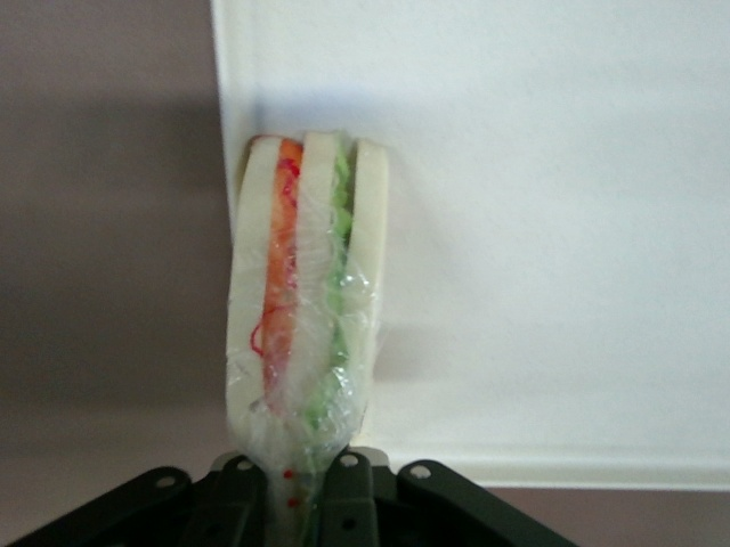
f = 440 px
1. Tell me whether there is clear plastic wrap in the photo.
Yes, there is clear plastic wrap in the photo.
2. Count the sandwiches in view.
There is one sandwich in view.
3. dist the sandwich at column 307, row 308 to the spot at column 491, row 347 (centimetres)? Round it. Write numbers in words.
Eleven centimetres.
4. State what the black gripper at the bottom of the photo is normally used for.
A gripper is normally used for grasping and holding objects.
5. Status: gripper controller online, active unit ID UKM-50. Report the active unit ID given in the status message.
The active unit ID is UKM-50.
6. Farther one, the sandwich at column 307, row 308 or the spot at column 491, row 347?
The spot at column 491, row 347.
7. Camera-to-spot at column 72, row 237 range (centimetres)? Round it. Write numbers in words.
Nineteen centimetres.
